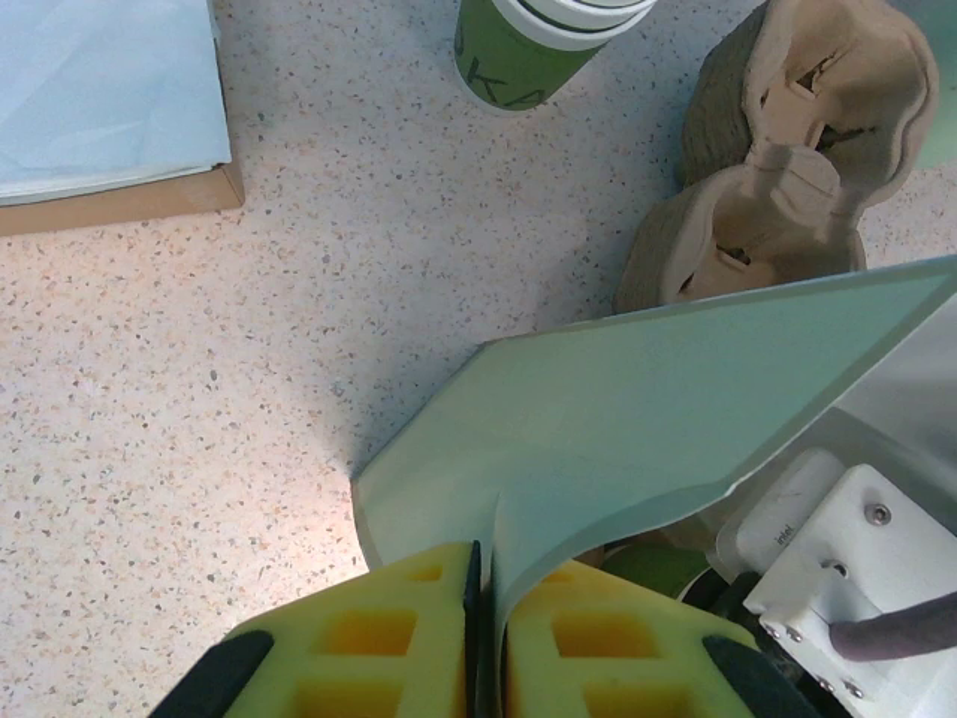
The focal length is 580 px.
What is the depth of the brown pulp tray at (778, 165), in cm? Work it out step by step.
Actual size: about 10.3 cm
Opposite edges: (684, 130), (872, 204)
Size in the image = sqrt((872 - 684)^2 + (204 - 130)^2) = 202 px
Depth = focal length * actual size / size in the image = 580 * 10.3 / 202 = 29.6 cm
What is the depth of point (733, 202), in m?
0.287
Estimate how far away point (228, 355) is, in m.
0.306
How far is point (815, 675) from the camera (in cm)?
13.7
